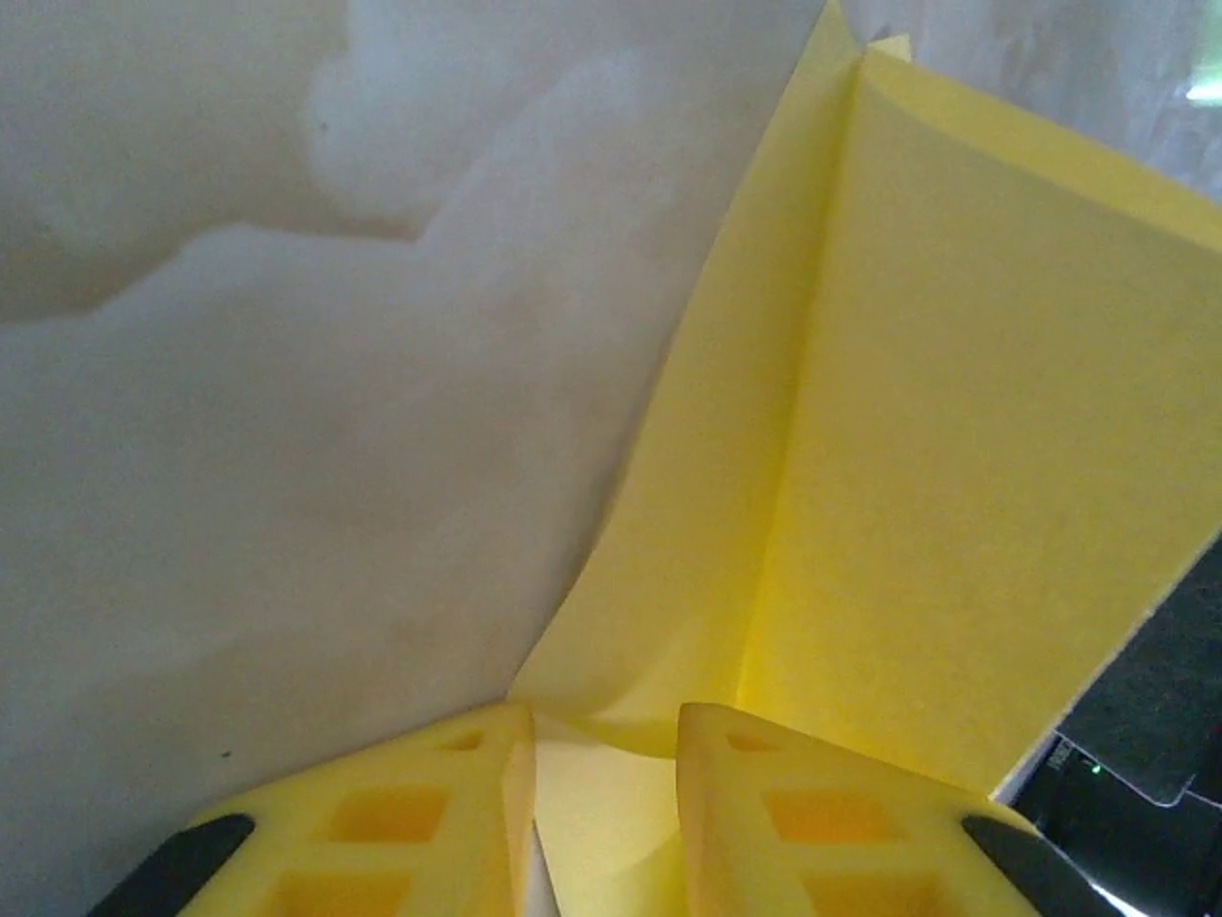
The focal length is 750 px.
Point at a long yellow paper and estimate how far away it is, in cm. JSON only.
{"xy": [927, 463], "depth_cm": 9.2}
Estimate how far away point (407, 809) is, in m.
0.071
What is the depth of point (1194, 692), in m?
0.121
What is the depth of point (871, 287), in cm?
10.0
